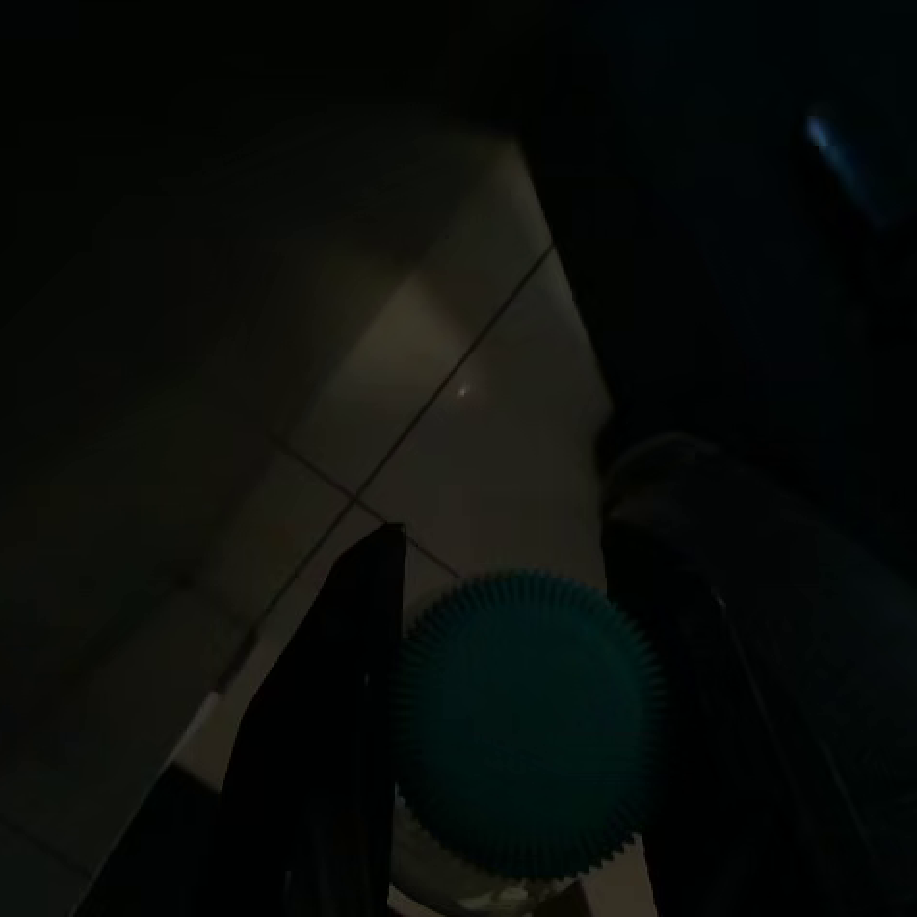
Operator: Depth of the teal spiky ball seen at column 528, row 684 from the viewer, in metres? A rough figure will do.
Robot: Roughly 0.08 metres.
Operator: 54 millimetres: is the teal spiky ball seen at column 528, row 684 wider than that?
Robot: no
